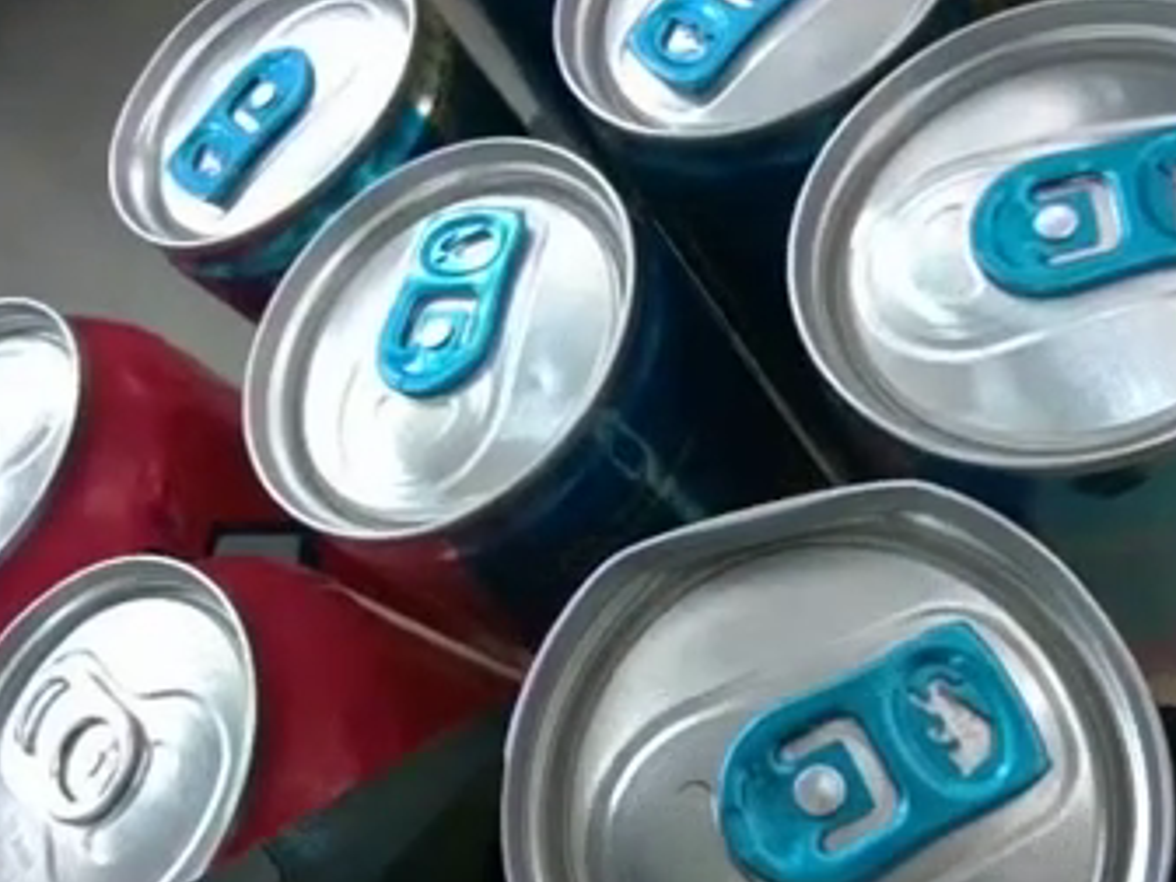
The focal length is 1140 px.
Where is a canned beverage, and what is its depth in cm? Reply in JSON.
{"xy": [309, 82], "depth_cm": 15.2}
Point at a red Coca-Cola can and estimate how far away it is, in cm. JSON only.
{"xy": [36, 456], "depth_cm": 16.6}
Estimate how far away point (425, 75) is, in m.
0.15
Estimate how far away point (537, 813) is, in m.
0.09
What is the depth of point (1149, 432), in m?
0.09
